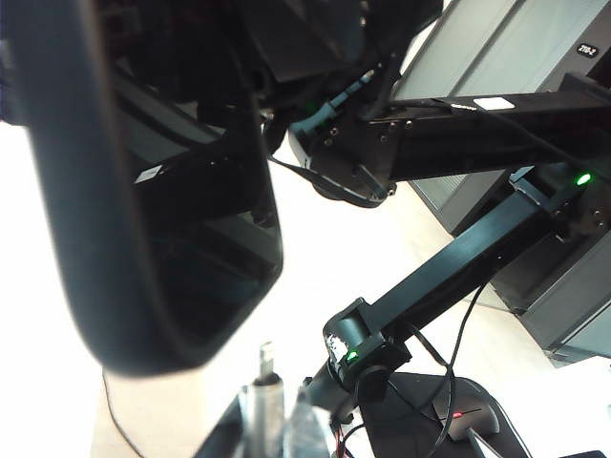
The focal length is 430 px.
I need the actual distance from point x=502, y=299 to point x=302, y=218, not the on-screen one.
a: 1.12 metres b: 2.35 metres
b
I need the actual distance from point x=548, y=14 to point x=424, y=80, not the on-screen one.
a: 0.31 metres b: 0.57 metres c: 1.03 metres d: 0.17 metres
c
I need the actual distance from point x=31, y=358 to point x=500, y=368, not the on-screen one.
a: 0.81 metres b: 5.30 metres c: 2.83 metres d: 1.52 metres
c
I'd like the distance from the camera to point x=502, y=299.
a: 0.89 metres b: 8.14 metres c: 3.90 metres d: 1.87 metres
c
